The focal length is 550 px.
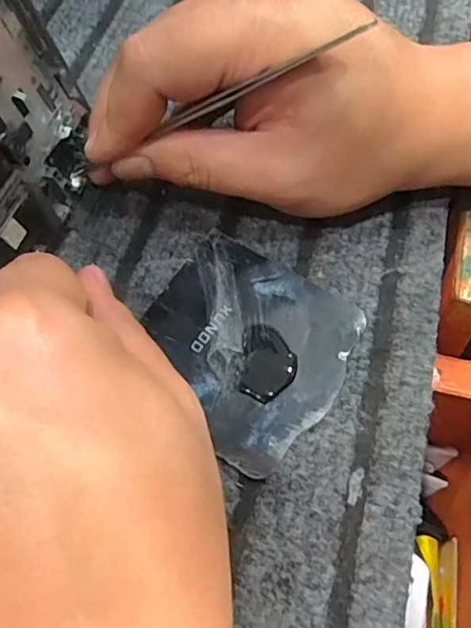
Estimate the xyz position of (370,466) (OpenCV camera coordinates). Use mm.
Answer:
(46, 52, 192)

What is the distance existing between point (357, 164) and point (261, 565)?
0.141 metres

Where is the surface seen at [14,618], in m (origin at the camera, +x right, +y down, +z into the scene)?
(-0.041, 0.056, 0.101)

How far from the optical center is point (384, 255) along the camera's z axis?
0.232 metres

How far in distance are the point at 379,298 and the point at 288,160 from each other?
0.067 metres

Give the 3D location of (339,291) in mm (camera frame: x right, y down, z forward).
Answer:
(42, -9, 224)

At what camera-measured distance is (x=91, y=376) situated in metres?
0.114

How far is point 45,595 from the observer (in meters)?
0.103

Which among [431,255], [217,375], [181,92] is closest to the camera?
[181,92]

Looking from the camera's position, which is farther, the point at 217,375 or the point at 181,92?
the point at 217,375

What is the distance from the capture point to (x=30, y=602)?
10.2 cm

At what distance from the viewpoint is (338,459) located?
19.3 cm

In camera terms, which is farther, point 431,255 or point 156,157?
point 431,255

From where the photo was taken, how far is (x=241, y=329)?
215 millimetres

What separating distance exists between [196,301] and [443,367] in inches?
4.23

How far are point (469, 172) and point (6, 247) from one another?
0.593 feet

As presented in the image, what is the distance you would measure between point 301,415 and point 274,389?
0.013 m

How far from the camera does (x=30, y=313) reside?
0.113 meters

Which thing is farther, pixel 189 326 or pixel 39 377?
pixel 189 326

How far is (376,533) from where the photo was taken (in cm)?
18.2

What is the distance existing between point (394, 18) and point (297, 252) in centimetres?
16.8

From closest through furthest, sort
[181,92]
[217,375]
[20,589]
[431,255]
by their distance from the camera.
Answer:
[20,589] → [181,92] → [217,375] → [431,255]

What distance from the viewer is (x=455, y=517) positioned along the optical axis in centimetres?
26.0
